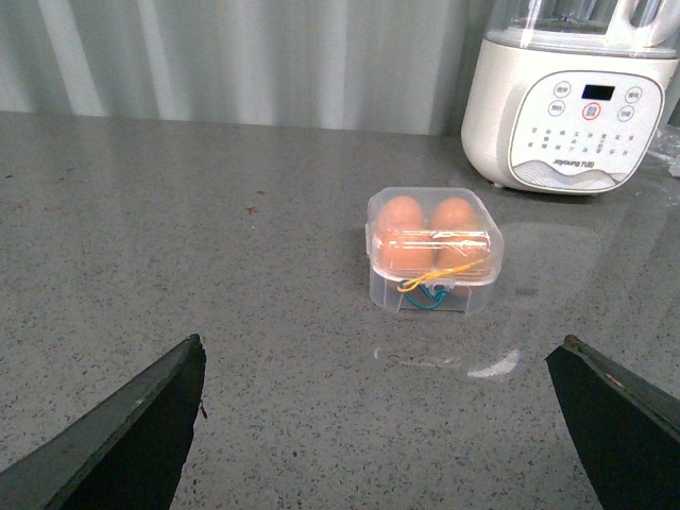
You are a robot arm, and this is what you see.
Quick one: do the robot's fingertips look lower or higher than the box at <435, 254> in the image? Lower
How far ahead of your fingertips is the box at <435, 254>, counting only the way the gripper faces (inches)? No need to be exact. Approx. 8 inches
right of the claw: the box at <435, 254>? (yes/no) Yes
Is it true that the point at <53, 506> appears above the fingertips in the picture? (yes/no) No
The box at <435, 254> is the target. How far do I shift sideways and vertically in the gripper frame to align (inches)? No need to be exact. 2 inches to the right / 3 inches down
